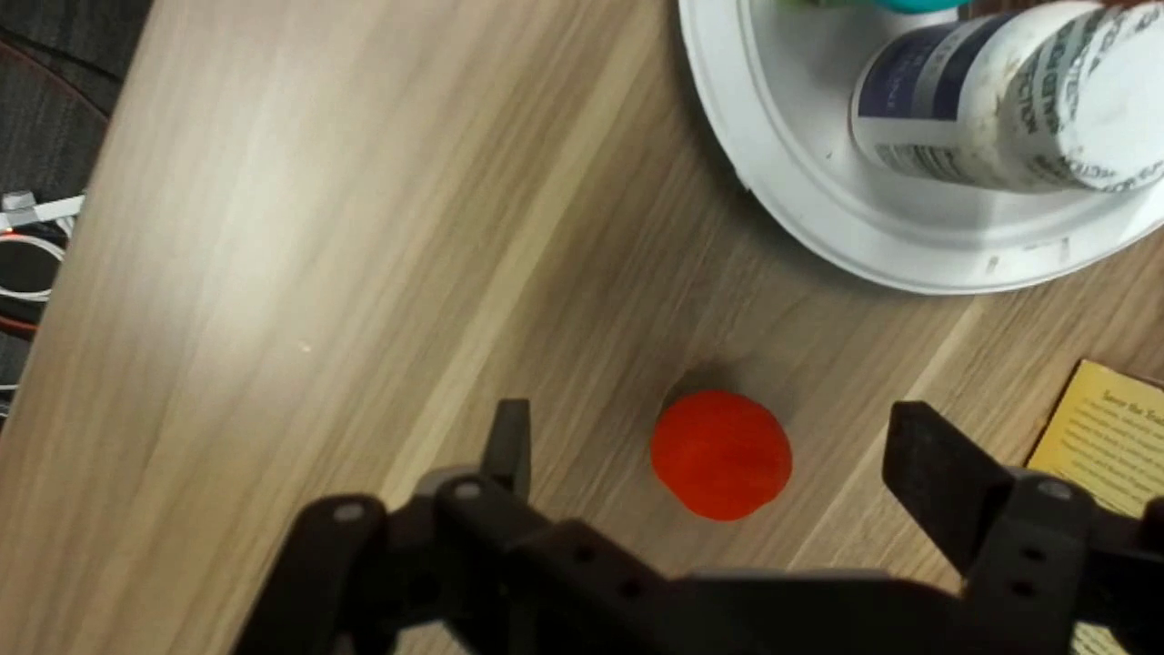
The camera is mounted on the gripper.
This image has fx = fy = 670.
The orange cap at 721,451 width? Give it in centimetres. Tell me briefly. The orange cap at 721,451 is roughly 4.3 centimetres across.
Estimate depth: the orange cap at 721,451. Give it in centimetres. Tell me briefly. The camera is separated from the orange cap at 721,451 by 20.8 centimetres.
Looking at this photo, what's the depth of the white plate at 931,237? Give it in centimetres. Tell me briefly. In camera coordinates, the white plate at 931,237 has a depth of 22.5 centimetres.
